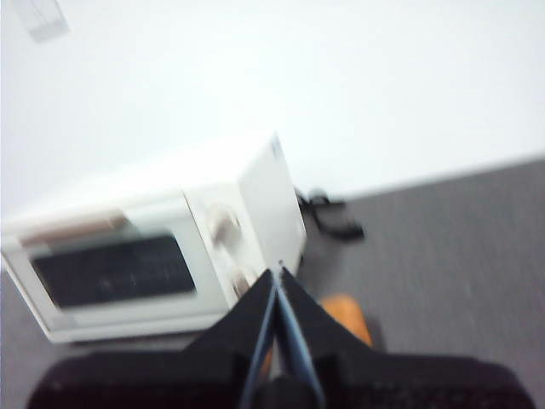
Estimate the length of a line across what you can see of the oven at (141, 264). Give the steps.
Real size ≈ 40.9 cm
Edge pixels: (26, 302), (299, 213)
Size in the image = √((299 - 26)² + (302 - 213)²) = 287 px
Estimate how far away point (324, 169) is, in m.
0.798
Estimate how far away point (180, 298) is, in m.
0.482
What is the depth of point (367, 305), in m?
0.475
